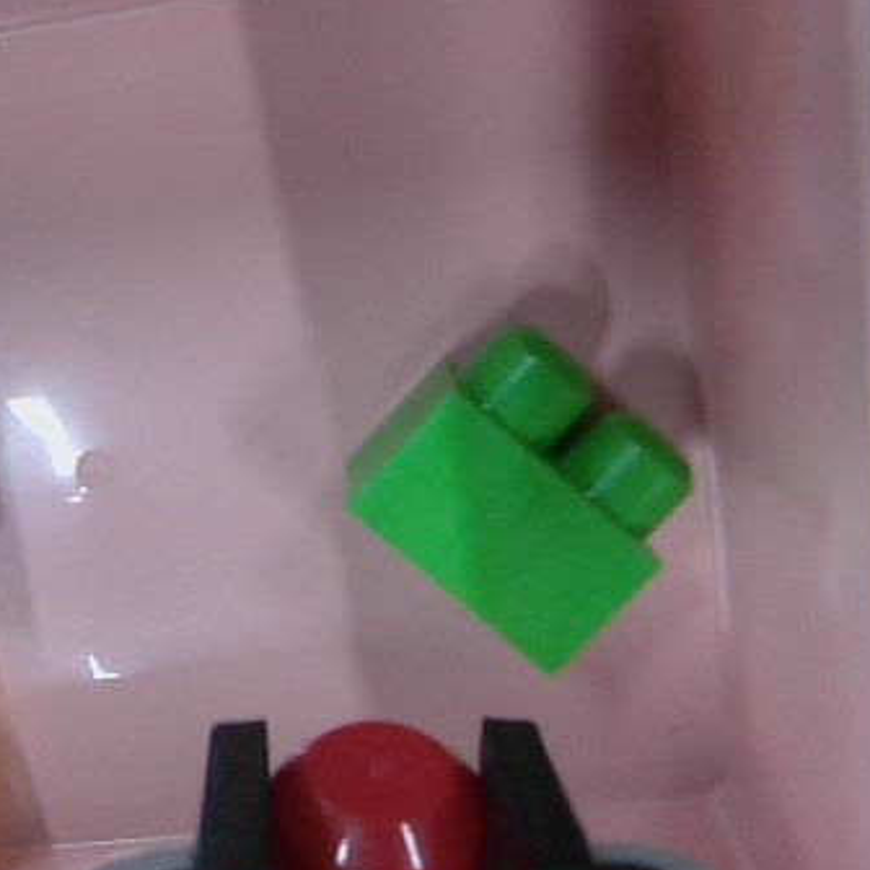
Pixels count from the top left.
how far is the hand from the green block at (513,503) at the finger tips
115 mm.
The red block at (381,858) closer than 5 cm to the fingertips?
Yep.
